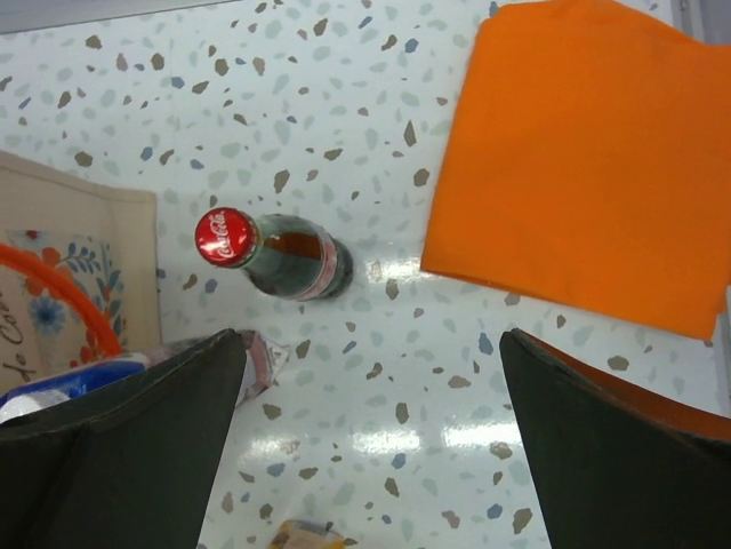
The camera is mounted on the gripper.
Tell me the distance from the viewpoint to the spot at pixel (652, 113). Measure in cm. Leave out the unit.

39.5

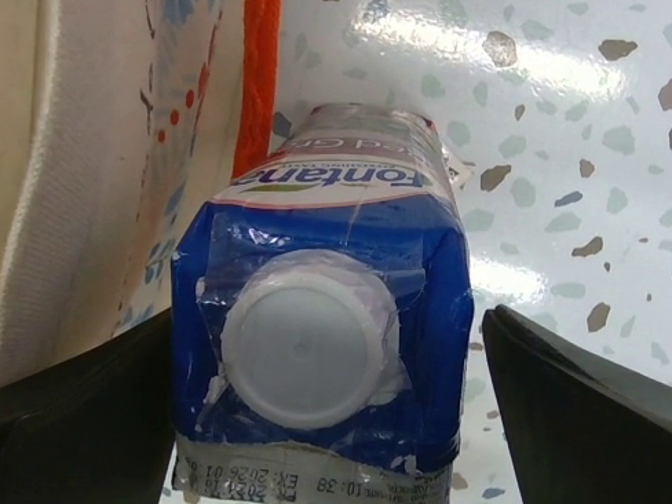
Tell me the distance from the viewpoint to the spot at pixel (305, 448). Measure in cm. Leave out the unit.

10.9

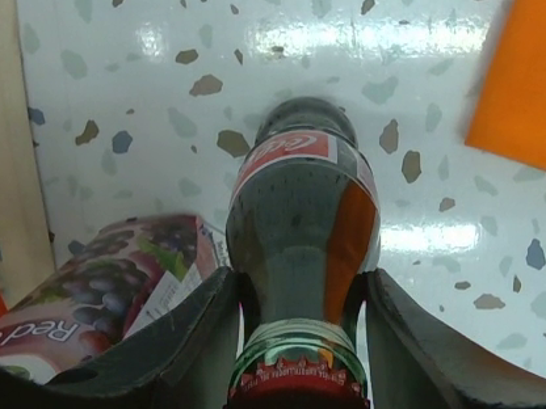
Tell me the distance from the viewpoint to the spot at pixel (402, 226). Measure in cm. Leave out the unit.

33.3

